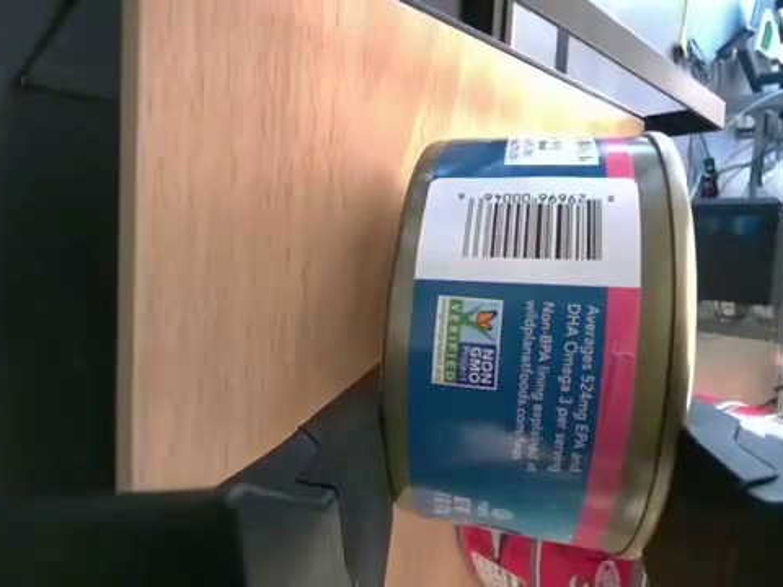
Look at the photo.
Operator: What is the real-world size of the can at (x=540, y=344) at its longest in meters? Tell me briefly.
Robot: Probably 0.068 metres.
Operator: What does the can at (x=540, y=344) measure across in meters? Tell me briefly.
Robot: Something like 0.045 metres.
